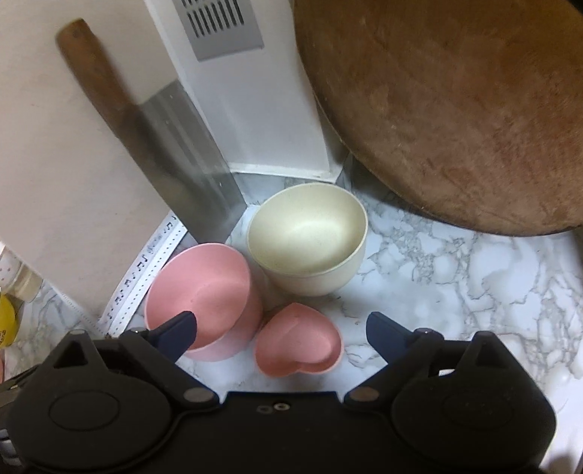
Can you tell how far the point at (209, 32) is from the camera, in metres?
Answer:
0.201
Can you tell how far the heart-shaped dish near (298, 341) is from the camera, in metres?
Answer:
0.239
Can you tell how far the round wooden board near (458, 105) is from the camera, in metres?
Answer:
0.168
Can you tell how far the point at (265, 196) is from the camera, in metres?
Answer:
0.355
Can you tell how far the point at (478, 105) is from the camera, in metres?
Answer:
0.159
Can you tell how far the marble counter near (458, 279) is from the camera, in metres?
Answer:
0.243
